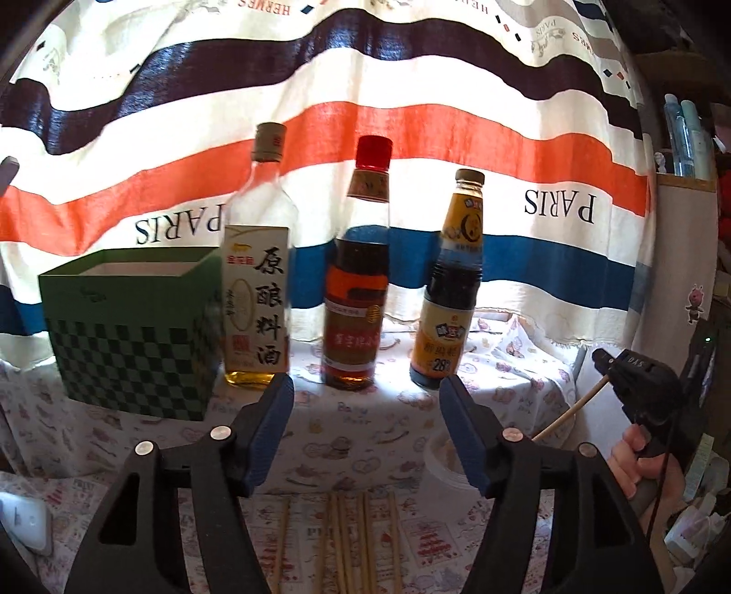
Which of these two is further from the camera: the spot at column 273, row 152, the white cup seen at column 445, row 462? the white cup seen at column 445, row 462
Distance, the white cup seen at column 445, row 462 to the spot at column 526, row 431 (cm)? 17.6 cm
The spot at column 366, row 261 is less than 40 cm from camera, true? Reply YES or NO. YES
Order the spot at column 328, row 105 and the spot at column 526, row 431 by distance to the camera: which is closest? the spot at column 328, row 105
I'd like the distance from the camera to the spot at column 253, row 103. I need it in cm. 23.5 cm
From where this photo was taken, how far away is the spot at column 436, row 472 (cm)? 24.5 cm
the depth at the spot at column 353, row 187 (cm)? 24.2 cm
